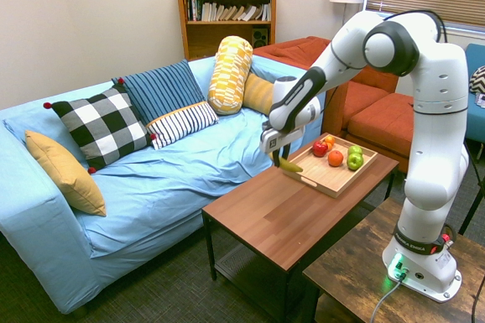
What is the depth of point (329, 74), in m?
0.876
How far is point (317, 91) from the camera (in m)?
0.902
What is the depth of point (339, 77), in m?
0.881
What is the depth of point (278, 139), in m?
1.187
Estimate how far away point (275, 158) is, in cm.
126.3
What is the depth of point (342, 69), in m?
0.863
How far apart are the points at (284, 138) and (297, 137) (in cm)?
7.2
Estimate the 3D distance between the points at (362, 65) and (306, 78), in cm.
14.7
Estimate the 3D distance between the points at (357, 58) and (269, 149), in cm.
46.1
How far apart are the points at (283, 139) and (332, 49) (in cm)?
42.0
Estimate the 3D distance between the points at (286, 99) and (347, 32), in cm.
24.9
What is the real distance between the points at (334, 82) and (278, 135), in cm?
33.6
